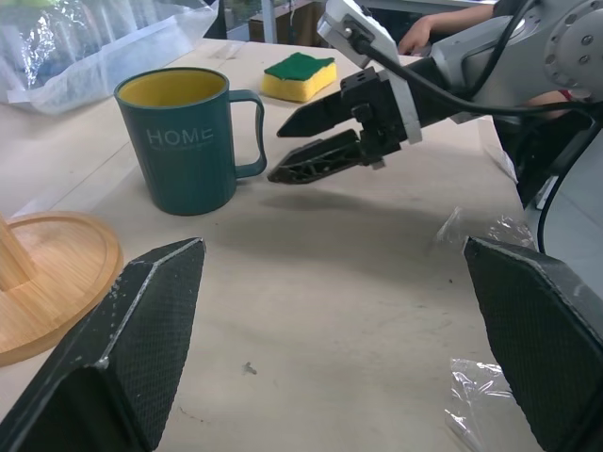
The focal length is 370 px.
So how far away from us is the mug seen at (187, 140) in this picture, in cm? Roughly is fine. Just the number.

26

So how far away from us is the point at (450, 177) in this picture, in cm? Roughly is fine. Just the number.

34

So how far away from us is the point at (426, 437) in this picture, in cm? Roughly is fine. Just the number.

17

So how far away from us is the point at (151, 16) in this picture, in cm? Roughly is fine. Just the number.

51

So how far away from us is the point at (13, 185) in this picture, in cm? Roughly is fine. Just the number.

32

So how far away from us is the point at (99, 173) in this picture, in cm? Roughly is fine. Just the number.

34

